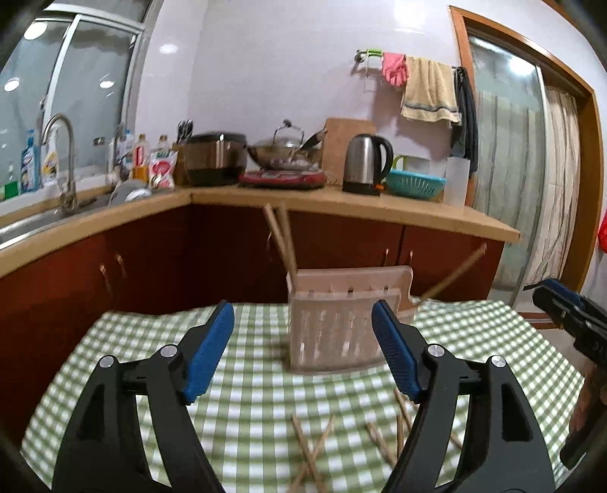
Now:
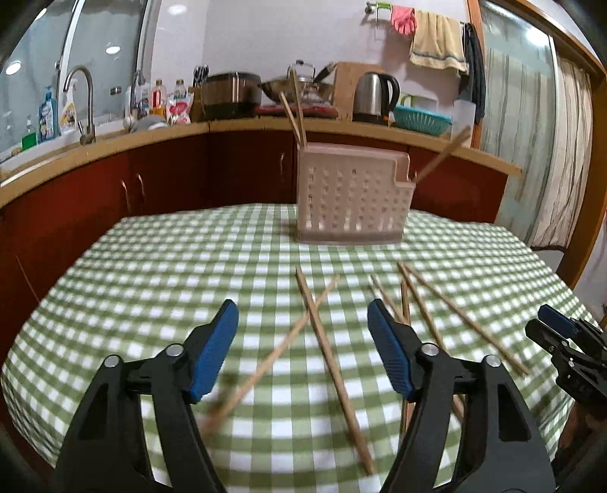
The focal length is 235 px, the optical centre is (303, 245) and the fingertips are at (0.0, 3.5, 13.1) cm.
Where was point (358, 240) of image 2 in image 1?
[354, 367]
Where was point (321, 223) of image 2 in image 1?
[316, 358]
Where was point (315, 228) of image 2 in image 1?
[310, 360]
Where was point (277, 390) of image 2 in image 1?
out of view
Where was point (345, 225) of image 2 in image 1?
[342, 353]
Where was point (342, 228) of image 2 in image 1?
[338, 357]
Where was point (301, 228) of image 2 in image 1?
[294, 360]
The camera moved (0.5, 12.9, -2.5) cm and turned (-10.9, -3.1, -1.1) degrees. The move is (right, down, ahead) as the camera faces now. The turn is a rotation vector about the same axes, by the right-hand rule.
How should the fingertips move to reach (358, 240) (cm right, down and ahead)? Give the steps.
In image 1: (354, 367)
Lens distortion: too large to triangulate
Depth by eye ≈ 35.9 cm
Right of the camera = (x - centre x) · depth / focal length = (358 - 303) · 35.9 / 235 = 8.4 cm
Down from the camera = (y - centre y) · depth / focal length = (240 - 245) · 35.9 / 235 = -0.8 cm
Offset = (right, down, depth) - fingertips = (8.4, -0.8, 35.9) - (0.0, 3.5, 13.1) = (8.4, -4.3, 22.8) cm
Between the fingers? no
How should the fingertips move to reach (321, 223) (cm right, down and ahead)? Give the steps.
In image 1: (316, 358)
Lens distortion: too large to triangulate
Depth by eye ≈ 34.4 cm
Right of the camera = (x - centre x) · depth / focal length = (321 - 303) · 34.4 / 235 = 2.6 cm
Down from the camera = (y - centre y) · depth / focal length = (223 - 245) · 34.4 / 235 = -3.2 cm
Offset = (right, down, depth) - fingertips = (2.6, -3.2, 34.4) - (0.0, 3.5, 13.1) = (2.6, -6.7, 21.3) cm
Between the fingers? no
